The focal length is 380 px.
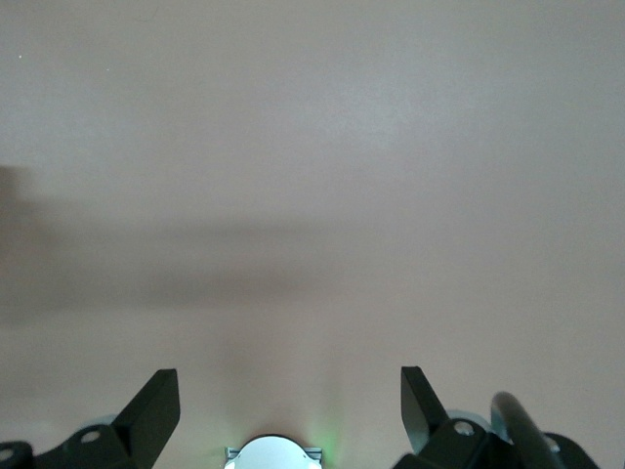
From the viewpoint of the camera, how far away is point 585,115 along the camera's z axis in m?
0.60

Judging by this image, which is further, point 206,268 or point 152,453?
point 206,268

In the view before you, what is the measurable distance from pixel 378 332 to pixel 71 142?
61.6 cm

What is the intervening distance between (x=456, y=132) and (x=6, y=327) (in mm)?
868

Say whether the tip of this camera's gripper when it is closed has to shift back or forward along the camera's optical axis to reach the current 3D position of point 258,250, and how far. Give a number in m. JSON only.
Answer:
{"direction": "forward", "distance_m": 0.488}

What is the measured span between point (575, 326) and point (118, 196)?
83.1 centimetres

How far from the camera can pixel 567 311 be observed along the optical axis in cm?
66.2

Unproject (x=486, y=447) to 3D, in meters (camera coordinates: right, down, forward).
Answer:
(0.044, 0.054, 0.096)

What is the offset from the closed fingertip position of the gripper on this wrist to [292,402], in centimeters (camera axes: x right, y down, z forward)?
(-3.2, 25.2, 54.4)

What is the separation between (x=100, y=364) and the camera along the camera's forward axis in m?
0.70

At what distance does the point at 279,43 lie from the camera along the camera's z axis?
0.59m

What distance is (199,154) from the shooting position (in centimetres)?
62.2

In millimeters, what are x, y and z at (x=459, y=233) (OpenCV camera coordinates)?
(245, -5, 639)

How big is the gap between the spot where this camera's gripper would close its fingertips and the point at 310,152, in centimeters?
49.4

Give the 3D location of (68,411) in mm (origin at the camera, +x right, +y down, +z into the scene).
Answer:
(-475, 339, 721)

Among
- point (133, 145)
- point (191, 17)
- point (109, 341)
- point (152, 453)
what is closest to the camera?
point (152, 453)

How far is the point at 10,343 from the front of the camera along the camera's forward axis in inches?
27.37

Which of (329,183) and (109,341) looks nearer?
(329,183)

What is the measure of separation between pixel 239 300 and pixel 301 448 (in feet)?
1.03

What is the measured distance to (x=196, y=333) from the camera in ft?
2.25

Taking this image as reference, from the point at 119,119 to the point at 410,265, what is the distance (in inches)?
21.33

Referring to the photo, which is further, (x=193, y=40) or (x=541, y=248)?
(x=541, y=248)

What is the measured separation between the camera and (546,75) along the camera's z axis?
58.7 cm

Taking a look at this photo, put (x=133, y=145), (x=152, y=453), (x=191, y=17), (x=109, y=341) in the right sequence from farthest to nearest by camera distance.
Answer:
(x=109, y=341) > (x=133, y=145) > (x=191, y=17) > (x=152, y=453)

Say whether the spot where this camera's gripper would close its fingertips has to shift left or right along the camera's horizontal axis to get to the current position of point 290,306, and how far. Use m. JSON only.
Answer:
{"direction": "left", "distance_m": 0.033}

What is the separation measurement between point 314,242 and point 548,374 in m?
0.49

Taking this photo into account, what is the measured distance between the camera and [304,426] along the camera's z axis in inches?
28.27
